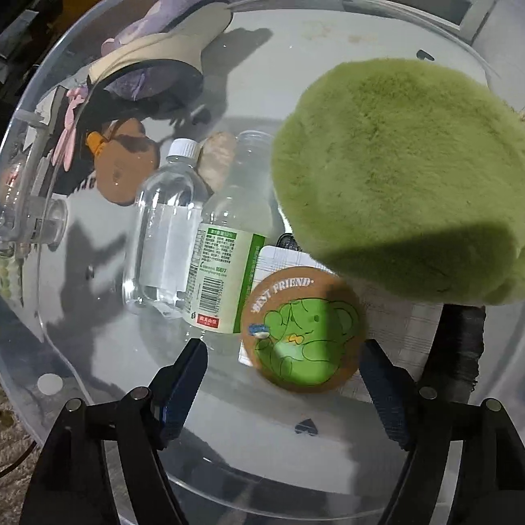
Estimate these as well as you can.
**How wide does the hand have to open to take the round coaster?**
101 mm

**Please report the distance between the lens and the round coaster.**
188 mm

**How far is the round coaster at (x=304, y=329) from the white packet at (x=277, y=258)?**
60 mm

